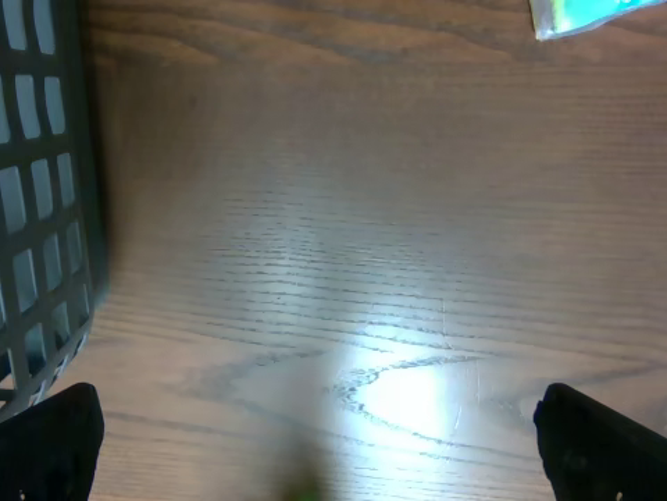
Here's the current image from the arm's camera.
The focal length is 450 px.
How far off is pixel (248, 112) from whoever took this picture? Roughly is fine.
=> 10in
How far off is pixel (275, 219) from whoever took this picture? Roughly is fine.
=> 11in
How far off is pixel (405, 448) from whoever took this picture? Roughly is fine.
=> 13in
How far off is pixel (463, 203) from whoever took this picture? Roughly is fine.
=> 11in
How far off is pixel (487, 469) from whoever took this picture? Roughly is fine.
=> 13in
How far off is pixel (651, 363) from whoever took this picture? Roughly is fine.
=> 12in
